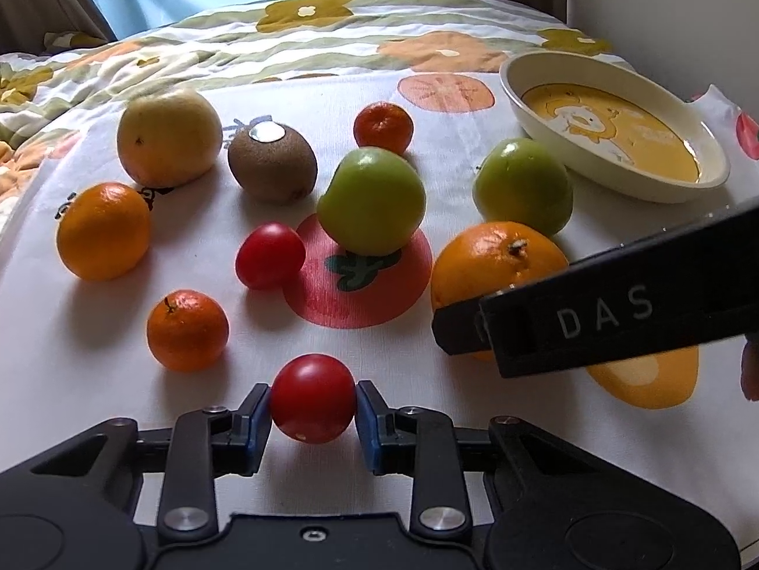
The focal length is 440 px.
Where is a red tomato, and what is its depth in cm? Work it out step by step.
Position in the image: (314, 397)
Opposite edges: (313, 354), (313, 444)
Size in pixels = 444 - 354 = 90 px
True size ~ 3.0 cm
Distance = focal length * true size / size in pixels = 440 * 3.0 / 90 = 14.7 cm
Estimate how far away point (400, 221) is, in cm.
19.9
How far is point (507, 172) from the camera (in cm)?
19.2
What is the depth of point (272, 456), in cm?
16.6
